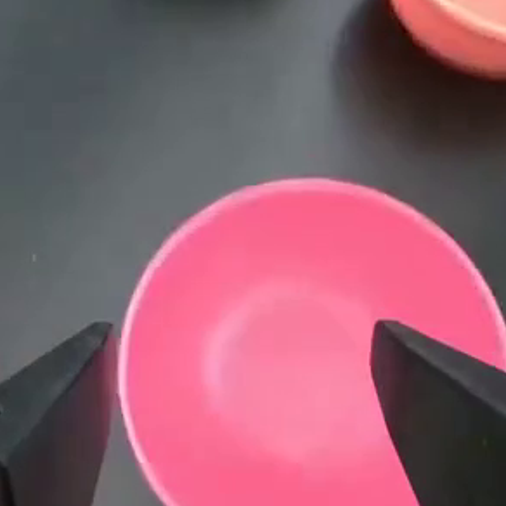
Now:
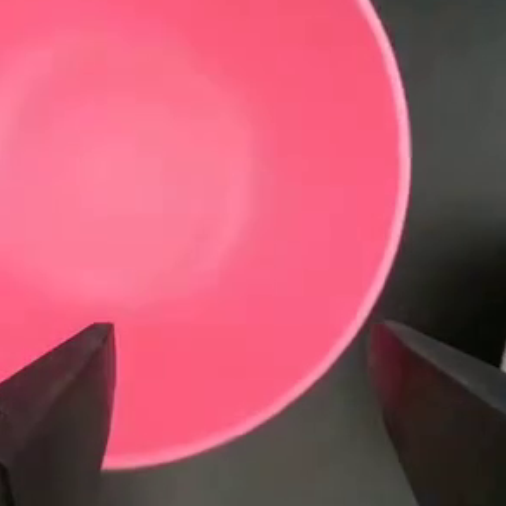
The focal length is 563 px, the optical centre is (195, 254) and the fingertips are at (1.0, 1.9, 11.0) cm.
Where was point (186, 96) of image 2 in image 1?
[354, 327]
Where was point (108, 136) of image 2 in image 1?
[298, 348]
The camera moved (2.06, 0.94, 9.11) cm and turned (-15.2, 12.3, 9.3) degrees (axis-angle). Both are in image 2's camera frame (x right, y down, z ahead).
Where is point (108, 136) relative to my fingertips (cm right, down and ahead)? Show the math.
Match in image 1: (298, 348)
Lens distortion: small
Corrected for the turn = (298, 348) rotated by (15.2, -12.3, -9.3) degrees = (177, 190)
Disparity in x = 177 - 108 = 69 px
Pixels from centre = 177 - 195 = -18 px
Depth = (focal length × move right - pixels from centre × move ahead) / disparity = (563 × 2.06 - (-18) × 9.11) / 69 = (1159.78 - (-163.98)) / 69 = 1323.76 / 69 = 19.2 cm
Right of the camera = (x - centre x) × depth / focal length = (108 - 195) × 19.2 / 563 = -3.0 cm
Down from the camera = (y - centre y) × depth / focal length = (136 - 254) × 19.2 / 563 = -4.0 cm
From the fingertips = (right, down, depth) - fingertips = (-3.0, -4.0, 19.2) - (1.0, 1.9, 11.0) = (-4.0, -5.9, 8.2) cm
Between the fingers? no
